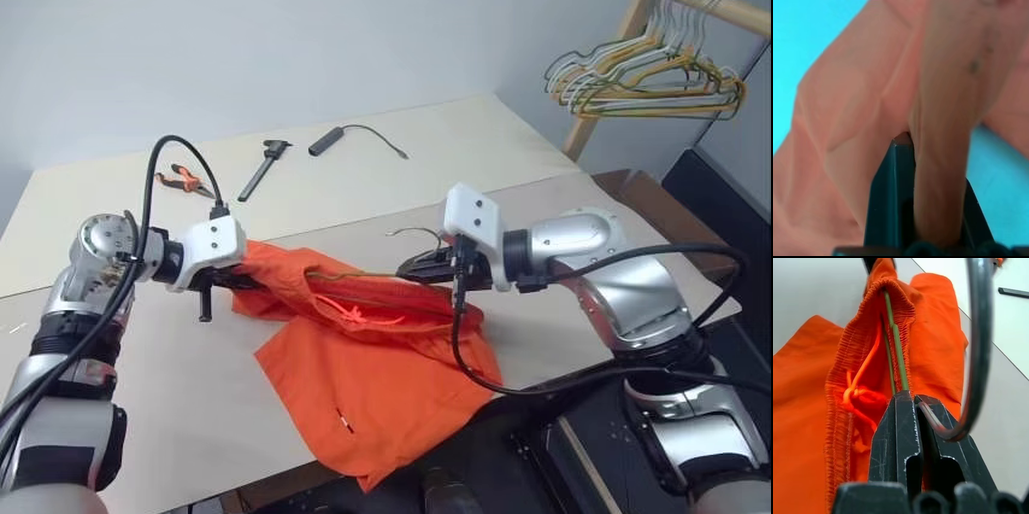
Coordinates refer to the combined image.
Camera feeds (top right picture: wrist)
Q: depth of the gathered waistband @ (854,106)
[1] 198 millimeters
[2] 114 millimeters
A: 2
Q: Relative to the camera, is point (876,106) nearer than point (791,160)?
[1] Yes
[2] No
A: 1
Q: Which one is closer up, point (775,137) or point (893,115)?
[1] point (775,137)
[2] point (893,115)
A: 2
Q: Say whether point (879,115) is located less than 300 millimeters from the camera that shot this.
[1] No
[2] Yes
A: 2
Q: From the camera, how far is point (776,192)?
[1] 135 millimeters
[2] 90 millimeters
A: 1
